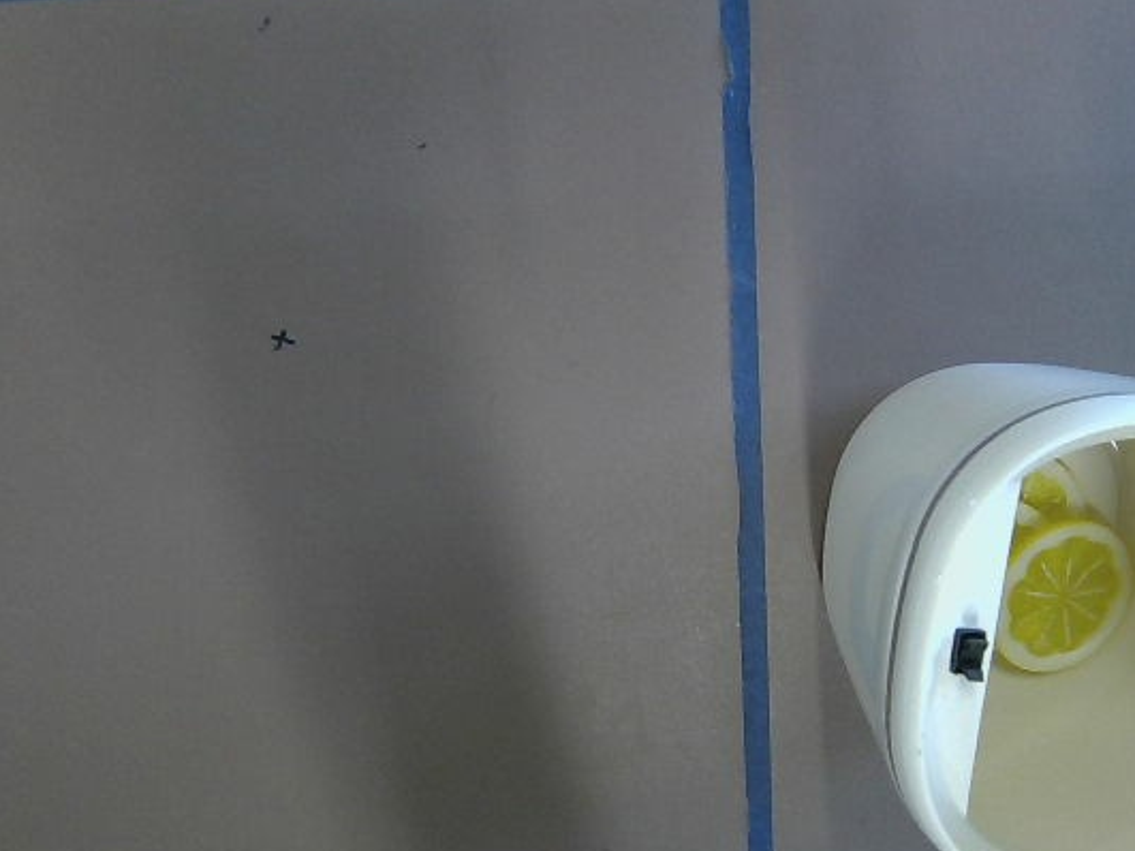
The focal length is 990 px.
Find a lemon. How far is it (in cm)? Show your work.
Location: (1067, 582)
Endpoints: (1054, 670), (1078, 518)
Size in the image = sqrt((1078 - 1054)^2 + (670 - 518)^2) = 154 px
Real size ≈ 5.9 cm
Distance from the camera = focal length * real size / size in the image = 990 * 5.9 / 154 = 37.9 cm
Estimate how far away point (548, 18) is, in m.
0.337
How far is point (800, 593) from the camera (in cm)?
37.9
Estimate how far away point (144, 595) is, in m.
0.374
